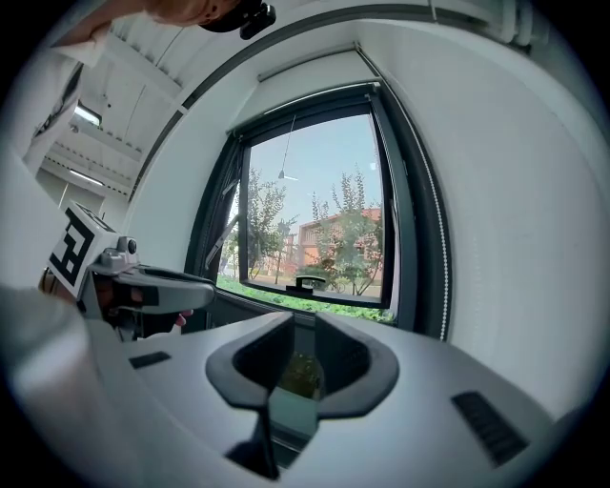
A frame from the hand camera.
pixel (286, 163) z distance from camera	614 millimetres
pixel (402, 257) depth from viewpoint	240 millimetres
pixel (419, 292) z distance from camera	216 millimetres
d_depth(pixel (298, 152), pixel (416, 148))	352 millimetres
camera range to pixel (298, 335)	292 millimetres
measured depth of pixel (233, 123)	586 millimetres
